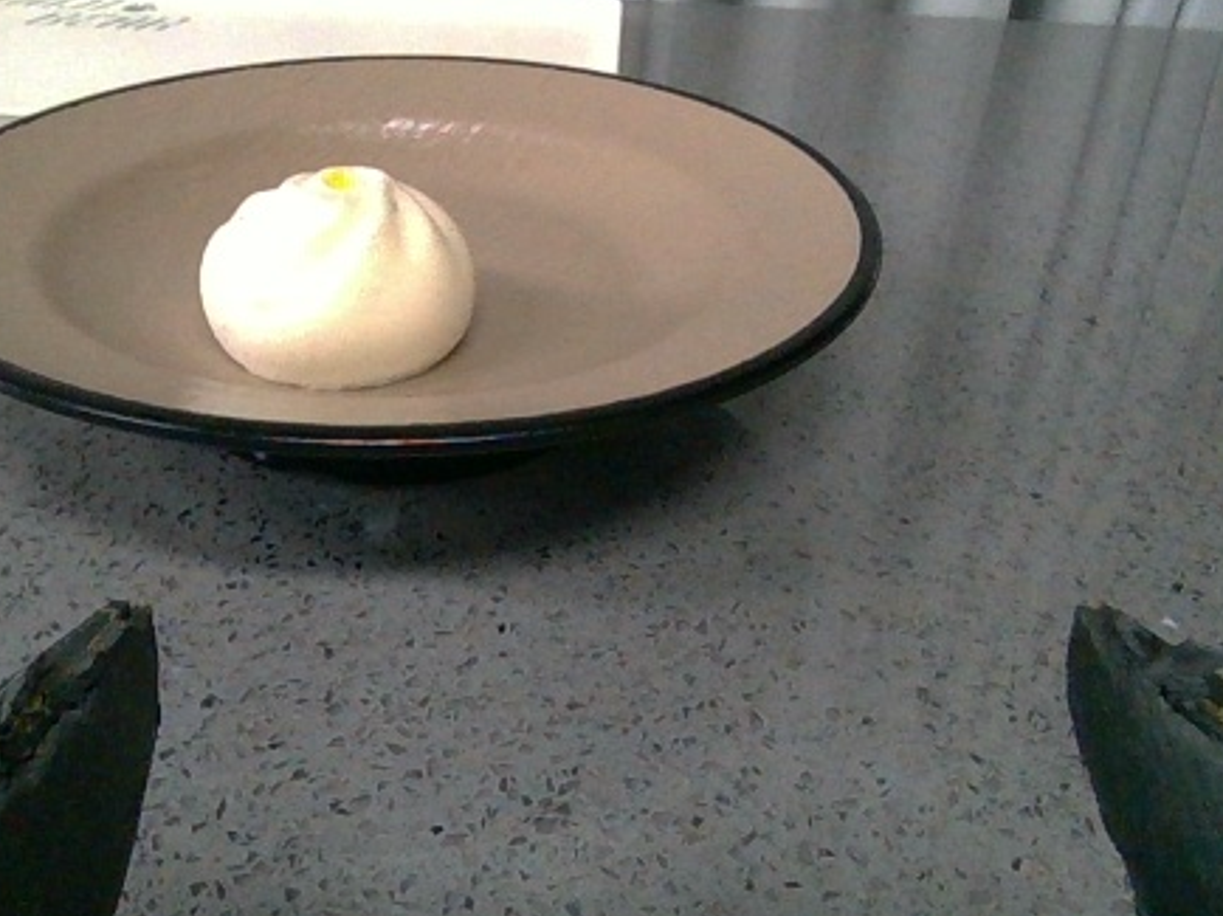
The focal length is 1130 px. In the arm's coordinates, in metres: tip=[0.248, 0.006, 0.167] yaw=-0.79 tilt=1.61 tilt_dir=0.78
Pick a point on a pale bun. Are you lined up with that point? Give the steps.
Pale bun: at (333, 274)
Spot straight below the gripper: below the picture
Error right in the picture ~ -0.039 m
Error up in the picture ~ 0.125 m
Picture right, in the arm's axes = (cos(yaw), sin(yaw)) = (cos(-0.79), sin(-0.79)) = (0.704, -0.710)
Picture up, in the arm's axes = (-sin(yaw), cos(yaw)) = (0.710, 0.704)
Move = error right * picture right + error up * picture up = -0.039 * (0.704, -0.710) + 0.125 * (0.710, 0.704) = (0.061, 0.116) m
New position = tip + move = (0.248, 0.006) + (0.061, 0.116) = (0.309, 0.122) m
Distance to move = sqrt(0.061**2 + 0.116**2) = 0.131 m
Lined up (within 0.02 m)? 0.131 >= 0.02, so no
